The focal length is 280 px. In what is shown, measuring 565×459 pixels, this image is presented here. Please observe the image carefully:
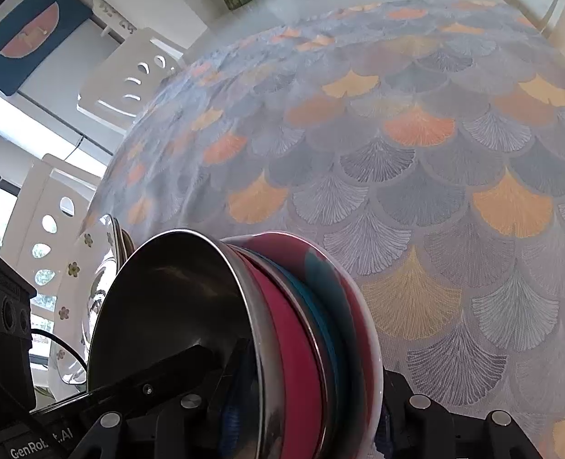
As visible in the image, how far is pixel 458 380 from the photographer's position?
0.357 feet

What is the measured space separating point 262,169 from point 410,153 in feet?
0.409

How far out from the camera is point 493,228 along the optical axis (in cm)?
13.3

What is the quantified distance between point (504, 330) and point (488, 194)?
0.085m

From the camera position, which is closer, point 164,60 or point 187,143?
point 187,143

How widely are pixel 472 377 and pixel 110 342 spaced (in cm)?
19.1

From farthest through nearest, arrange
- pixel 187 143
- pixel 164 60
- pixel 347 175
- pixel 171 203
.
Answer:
pixel 164 60 → pixel 187 143 → pixel 171 203 → pixel 347 175

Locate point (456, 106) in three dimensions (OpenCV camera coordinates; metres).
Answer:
(0.136, -0.107, 0.181)

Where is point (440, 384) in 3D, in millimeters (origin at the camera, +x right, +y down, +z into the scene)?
(82, 78, 112)

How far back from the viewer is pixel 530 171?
0.132 meters

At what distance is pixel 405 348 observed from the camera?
13.1 cm

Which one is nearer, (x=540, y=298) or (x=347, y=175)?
(x=540, y=298)

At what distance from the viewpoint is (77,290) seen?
294 mm

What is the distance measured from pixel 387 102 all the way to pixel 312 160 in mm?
86

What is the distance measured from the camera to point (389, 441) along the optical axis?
5.8cm

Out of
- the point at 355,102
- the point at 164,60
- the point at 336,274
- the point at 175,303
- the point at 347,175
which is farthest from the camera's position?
the point at 164,60

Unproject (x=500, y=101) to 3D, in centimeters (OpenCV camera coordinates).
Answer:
(17.3, -11.6, 16.3)

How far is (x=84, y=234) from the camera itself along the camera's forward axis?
29.8 centimetres

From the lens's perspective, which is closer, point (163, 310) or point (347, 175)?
point (163, 310)

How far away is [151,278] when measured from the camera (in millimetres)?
123

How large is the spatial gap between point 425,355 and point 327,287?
8.1 centimetres

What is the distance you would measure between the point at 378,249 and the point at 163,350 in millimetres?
136

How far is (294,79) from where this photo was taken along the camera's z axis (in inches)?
11.60
